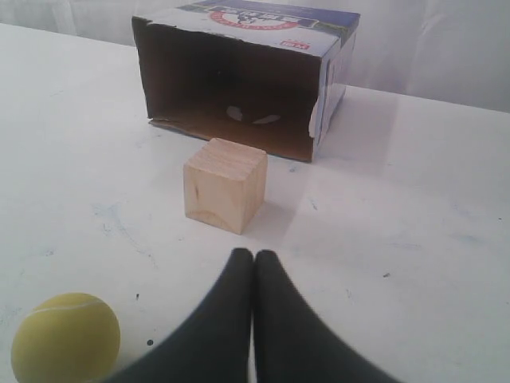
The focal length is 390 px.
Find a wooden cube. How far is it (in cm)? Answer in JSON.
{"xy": [225, 175], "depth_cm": 33.8}
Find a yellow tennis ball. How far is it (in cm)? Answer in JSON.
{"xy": [66, 342], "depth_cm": 21.5}
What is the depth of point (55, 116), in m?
0.537
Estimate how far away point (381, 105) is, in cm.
63.0
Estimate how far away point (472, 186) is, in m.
0.450
